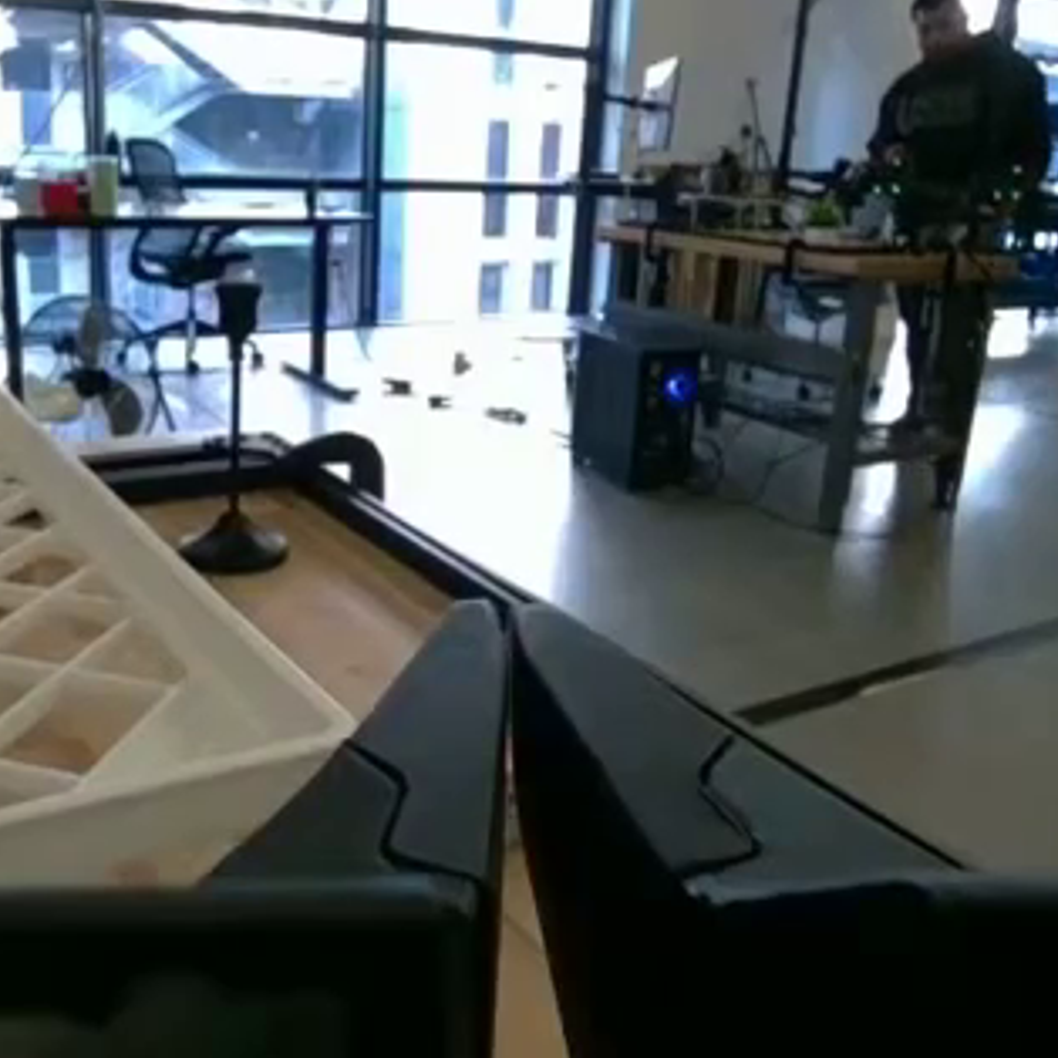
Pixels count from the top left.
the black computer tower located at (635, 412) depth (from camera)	3.773 m
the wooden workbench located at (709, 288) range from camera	4.037 m
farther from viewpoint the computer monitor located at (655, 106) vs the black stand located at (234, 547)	The computer monitor
